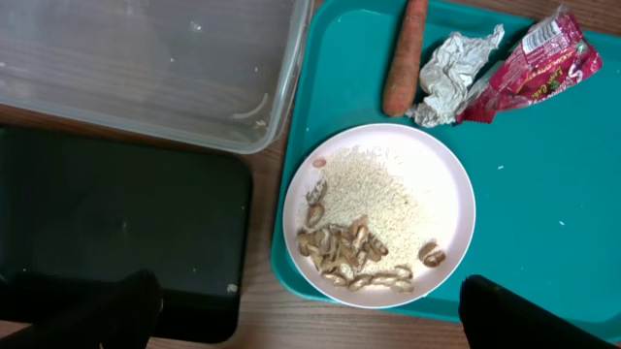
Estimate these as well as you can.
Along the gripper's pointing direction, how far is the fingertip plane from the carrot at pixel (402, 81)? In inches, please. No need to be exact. 8 in more.
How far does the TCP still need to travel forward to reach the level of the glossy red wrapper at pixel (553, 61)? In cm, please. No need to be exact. Still 22 cm.
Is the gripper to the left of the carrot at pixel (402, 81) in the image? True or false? True
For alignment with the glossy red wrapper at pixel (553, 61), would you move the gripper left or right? Hmm, right.
